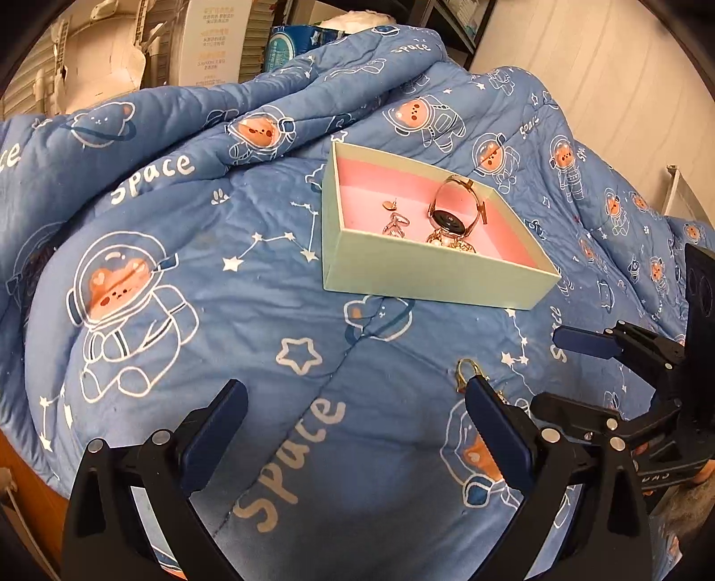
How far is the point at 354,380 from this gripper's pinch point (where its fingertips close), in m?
0.011

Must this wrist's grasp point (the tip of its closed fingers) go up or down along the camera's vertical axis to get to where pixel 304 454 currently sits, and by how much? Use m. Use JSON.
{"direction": "down", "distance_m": 0.033}

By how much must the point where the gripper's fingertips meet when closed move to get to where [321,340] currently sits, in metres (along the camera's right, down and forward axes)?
(-0.019, -0.013, 0.016)

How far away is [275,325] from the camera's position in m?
0.141

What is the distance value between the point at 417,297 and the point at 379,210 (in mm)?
110

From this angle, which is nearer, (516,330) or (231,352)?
(231,352)

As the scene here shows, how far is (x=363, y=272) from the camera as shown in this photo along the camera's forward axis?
0.540ft

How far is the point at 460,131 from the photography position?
0.308m

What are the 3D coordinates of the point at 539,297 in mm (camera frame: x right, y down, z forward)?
(166, -3, 211)

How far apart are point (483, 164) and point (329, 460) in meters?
0.417

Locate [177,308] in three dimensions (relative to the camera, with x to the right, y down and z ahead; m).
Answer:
(-0.095, 0.004, 0.123)

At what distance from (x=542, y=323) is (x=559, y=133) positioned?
401 millimetres

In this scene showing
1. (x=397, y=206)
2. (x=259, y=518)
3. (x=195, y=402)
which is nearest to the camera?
(x=259, y=518)

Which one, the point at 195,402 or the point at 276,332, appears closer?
the point at 195,402

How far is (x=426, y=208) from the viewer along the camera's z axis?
0.942 feet

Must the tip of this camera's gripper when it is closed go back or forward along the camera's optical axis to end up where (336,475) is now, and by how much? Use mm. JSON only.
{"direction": "back", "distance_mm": 28}

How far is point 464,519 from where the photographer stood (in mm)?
96

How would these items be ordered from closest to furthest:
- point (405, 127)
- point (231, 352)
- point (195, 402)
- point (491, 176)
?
point (195, 402) → point (231, 352) → point (405, 127) → point (491, 176)

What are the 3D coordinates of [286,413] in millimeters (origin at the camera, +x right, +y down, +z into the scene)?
(-32, 51, 115)

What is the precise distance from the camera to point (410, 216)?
264mm

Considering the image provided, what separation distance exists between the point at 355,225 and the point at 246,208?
0.304 ft

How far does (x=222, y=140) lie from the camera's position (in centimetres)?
19.2

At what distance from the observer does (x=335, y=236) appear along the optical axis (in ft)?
0.489

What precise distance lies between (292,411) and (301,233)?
13.0 centimetres

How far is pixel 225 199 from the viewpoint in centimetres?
19.4

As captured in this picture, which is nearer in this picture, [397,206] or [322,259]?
[322,259]

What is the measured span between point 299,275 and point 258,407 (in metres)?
0.087
